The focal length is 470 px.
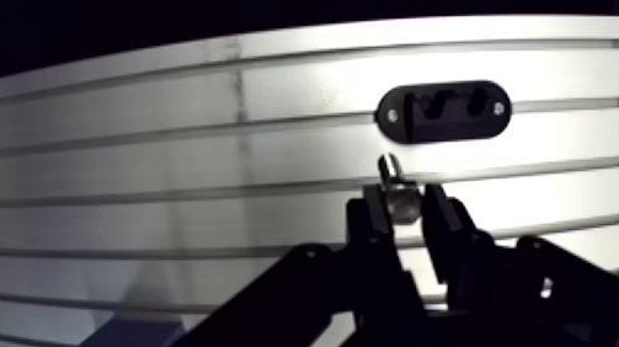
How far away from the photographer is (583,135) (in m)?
0.336

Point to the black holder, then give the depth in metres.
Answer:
(443,112), 0.329 metres

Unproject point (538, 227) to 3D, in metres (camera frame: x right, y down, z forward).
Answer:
(0.188, 0.045, 0.355)

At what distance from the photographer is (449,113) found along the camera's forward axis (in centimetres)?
33.0

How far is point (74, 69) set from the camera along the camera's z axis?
37.5cm

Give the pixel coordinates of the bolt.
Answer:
[395,186]

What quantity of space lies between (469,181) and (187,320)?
0.859ft

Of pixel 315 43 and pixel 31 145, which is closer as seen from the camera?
pixel 315 43

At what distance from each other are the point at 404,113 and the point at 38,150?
1.072 ft

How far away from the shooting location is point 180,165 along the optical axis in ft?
1.223

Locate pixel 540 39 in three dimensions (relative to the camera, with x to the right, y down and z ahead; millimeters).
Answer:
(187, -107, 338)

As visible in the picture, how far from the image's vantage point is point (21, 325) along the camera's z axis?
0.410 m

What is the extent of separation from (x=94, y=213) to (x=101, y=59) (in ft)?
0.439

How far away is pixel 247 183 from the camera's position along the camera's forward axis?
36.8cm

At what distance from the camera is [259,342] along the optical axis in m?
0.100

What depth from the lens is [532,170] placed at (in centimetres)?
35.1

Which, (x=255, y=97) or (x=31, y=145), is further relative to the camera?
(x=31, y=145)

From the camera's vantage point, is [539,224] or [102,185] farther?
[102,185]

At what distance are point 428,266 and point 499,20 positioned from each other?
0.664 ft
